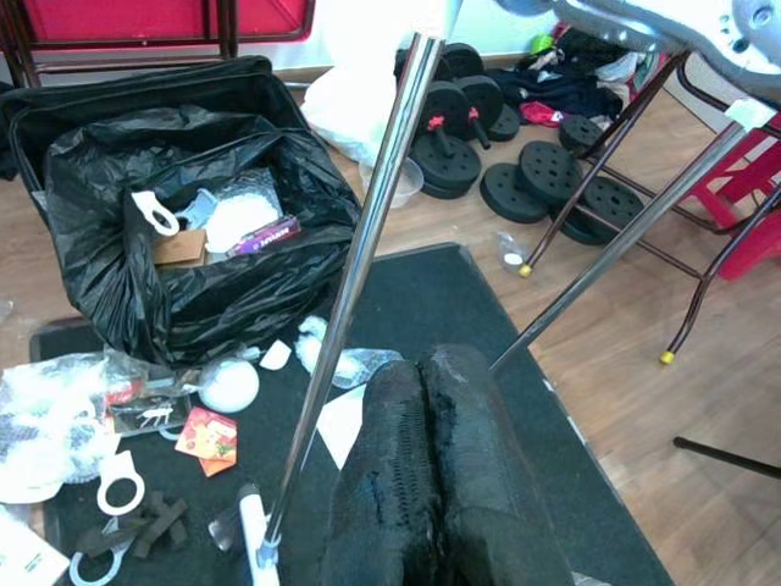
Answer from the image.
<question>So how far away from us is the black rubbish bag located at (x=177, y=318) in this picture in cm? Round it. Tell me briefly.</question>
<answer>It's 71cm away.</answer>
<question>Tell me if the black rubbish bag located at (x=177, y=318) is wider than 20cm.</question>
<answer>yes</answer>
